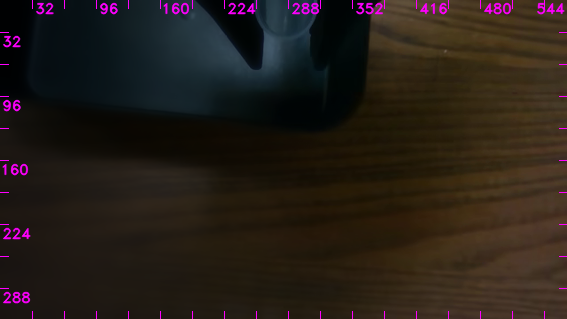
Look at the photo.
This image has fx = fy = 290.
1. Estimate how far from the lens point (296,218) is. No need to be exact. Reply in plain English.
The depth of point (296,218) is 16 cm.
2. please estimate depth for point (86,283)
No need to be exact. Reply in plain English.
The camera is separated from point (86,283) by 16 cm.
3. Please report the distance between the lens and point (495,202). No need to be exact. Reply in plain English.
The range from the camera to point (495,202) is 17 cm.
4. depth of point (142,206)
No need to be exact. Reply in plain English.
The depth of point (142,206) is 16 cm.
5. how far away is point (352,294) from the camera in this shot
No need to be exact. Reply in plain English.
Measured from the camera, point (352,294) is 16 cm away.
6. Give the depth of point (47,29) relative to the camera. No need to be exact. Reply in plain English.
From the lens, point (47,29) is about 16 cm away.
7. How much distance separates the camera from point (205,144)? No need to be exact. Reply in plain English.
The depth of point (205,144) is 16 cm.
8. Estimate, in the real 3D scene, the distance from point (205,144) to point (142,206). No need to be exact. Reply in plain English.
The distance separating point (205,144) and point (142,206) is roughly 5 cm.
